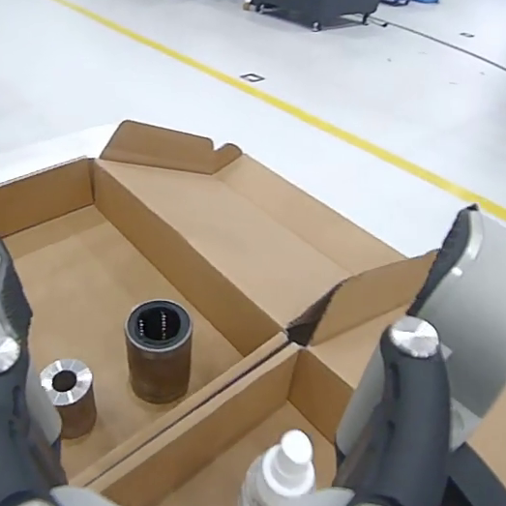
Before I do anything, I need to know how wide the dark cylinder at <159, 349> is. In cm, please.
4.7 centimetres
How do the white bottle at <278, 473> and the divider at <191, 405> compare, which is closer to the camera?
The white bottle
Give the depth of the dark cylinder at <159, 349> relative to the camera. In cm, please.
33.7 centimetres
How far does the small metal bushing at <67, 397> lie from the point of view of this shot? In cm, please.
32.6 centimetres
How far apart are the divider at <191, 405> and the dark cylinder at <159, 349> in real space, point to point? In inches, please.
1.9 inches
